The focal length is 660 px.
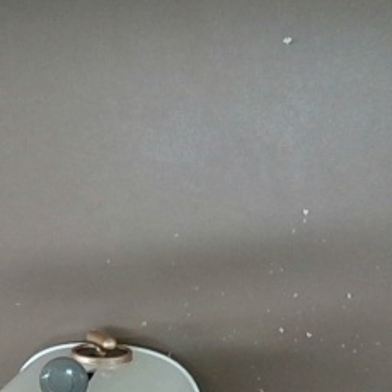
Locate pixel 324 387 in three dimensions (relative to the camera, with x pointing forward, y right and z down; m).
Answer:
(0.451, 0.090, 0.134)

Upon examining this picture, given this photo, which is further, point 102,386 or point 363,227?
point 363,227

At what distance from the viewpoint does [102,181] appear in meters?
0.455

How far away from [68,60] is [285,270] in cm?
20.3

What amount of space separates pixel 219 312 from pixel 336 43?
0.194 meters

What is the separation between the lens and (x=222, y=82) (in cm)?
45.0

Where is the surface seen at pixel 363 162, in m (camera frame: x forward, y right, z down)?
(0.447, 0.111, -0.021)

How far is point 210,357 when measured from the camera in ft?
1.489

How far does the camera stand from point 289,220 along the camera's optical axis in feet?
1.476

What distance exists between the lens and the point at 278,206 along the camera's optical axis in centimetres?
45.0

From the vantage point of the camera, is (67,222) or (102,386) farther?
(67,222)

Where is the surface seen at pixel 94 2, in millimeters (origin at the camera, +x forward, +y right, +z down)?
(453, -67, -126)

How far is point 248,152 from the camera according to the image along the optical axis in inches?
17.72

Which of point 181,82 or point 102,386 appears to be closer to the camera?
point 102,386

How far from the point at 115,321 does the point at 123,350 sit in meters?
0.032

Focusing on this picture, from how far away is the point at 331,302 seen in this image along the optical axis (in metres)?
0.449

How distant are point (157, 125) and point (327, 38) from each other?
0.124 metres

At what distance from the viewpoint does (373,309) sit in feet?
1.470

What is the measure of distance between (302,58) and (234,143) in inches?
2.76

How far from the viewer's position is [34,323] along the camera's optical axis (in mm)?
459

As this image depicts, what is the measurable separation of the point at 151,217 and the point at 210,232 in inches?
1.66
